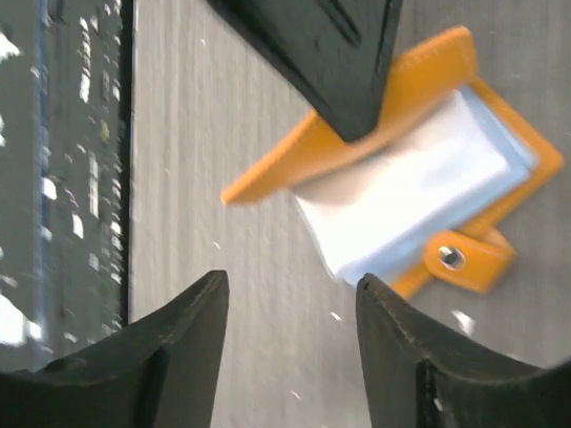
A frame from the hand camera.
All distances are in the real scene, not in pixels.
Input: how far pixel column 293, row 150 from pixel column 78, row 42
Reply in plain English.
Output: Estimated: 19.9 cm.
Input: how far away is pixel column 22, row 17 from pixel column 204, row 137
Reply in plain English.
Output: They're about 15.8 cm apart.
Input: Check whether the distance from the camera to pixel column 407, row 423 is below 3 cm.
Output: No.
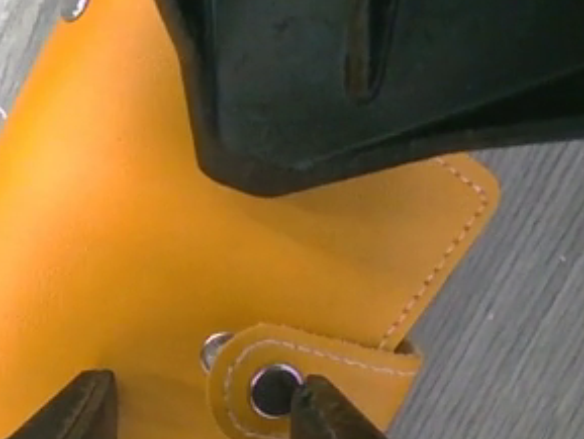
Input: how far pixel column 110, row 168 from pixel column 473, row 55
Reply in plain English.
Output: Estimated: 6.4 cm.
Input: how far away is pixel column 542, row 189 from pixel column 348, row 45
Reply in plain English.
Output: They're about 8.6 cm apart.
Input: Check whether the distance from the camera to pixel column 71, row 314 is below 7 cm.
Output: No.
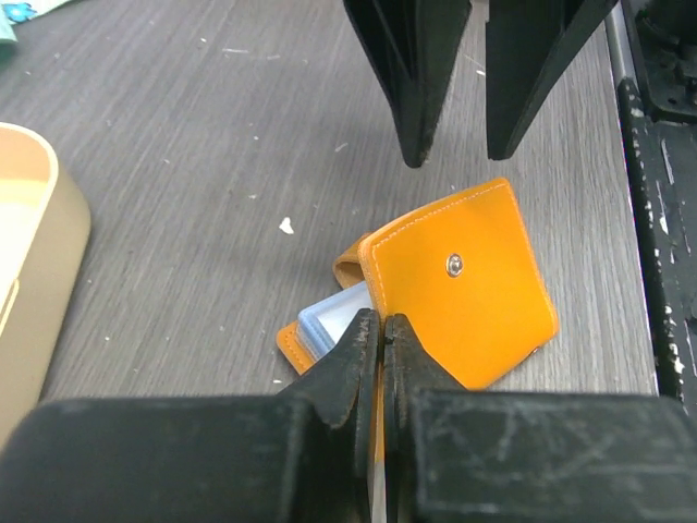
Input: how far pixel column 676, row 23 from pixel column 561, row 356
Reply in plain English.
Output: Estimated: 27.6 cm.
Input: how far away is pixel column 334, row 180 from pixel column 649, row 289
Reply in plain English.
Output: They're about 18.2 cm apart.
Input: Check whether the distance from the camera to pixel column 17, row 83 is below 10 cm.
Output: No.
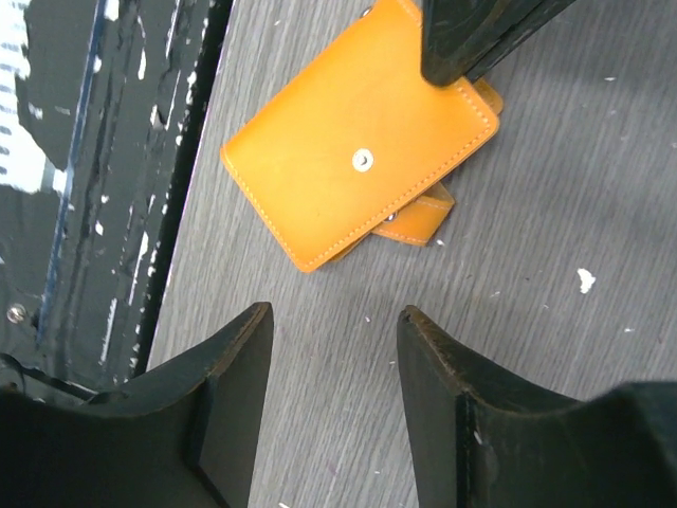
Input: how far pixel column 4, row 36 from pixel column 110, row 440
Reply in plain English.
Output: Estimated: 28.9 cm.
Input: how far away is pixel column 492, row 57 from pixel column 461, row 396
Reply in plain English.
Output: They're about 12.5 cm apart.
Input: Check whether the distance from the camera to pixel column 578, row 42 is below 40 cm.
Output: Yes.
